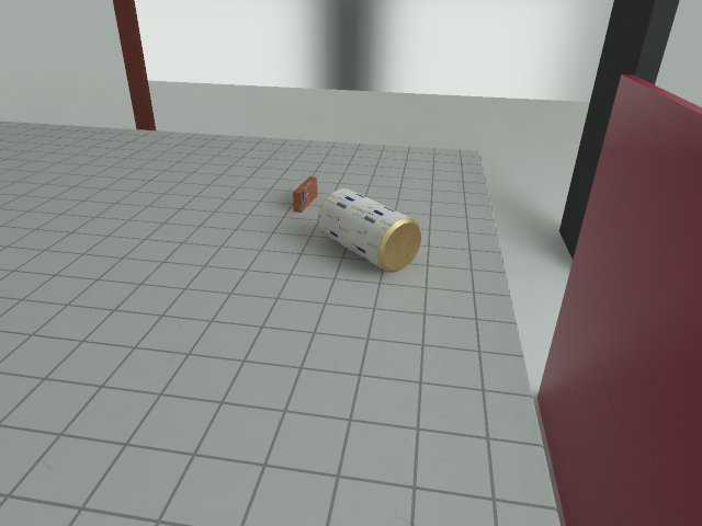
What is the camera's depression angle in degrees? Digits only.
29
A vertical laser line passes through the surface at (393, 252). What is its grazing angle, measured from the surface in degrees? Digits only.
0
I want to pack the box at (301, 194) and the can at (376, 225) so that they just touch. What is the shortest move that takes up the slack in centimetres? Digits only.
9
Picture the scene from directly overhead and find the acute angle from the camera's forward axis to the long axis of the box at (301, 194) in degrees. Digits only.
15
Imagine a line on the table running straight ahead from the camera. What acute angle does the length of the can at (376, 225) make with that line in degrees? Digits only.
39
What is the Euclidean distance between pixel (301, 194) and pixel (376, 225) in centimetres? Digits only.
19
